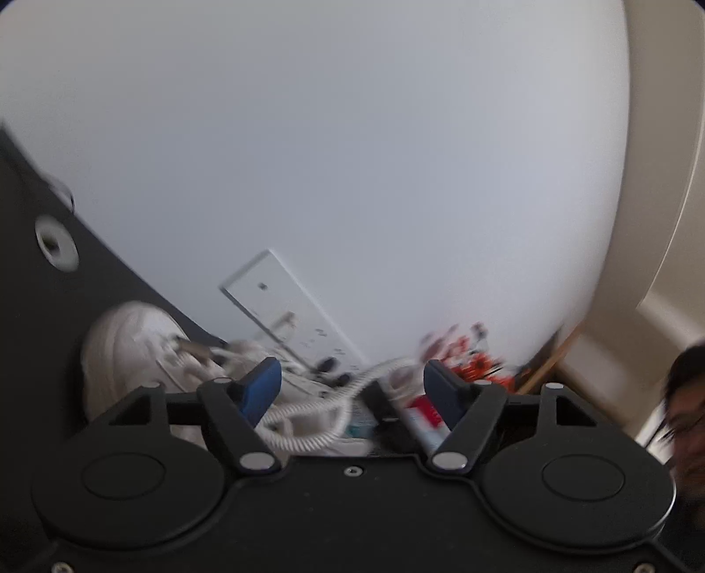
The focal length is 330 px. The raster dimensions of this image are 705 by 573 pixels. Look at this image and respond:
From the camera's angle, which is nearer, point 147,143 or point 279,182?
point 147,143

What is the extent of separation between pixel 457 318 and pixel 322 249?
55.1 centimetres

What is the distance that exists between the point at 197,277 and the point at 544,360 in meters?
2.293

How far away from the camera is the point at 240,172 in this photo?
42.2 centimetres

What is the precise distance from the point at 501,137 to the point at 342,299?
0.515 metres

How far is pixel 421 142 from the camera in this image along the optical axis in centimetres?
55.0

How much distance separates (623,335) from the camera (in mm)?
1843

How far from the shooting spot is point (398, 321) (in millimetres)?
803

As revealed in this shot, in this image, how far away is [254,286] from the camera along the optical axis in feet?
1.753

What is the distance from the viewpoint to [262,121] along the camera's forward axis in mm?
397

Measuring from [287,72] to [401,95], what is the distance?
200 mm

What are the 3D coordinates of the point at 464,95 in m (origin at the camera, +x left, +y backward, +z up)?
(-0.216, -0.533, 0.364)

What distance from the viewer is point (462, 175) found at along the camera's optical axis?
650 mm

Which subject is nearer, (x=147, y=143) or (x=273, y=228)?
(x=147, y=143)

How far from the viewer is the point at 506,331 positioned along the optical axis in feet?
4.063

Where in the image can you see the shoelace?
(317, 412)

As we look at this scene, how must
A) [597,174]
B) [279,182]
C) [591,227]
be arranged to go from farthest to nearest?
[591,227] → [597,174] → [279,182]

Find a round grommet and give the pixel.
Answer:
(54, 247)

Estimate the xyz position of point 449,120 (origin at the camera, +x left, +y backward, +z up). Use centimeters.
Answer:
(-18.4, -55.2, 31.1)
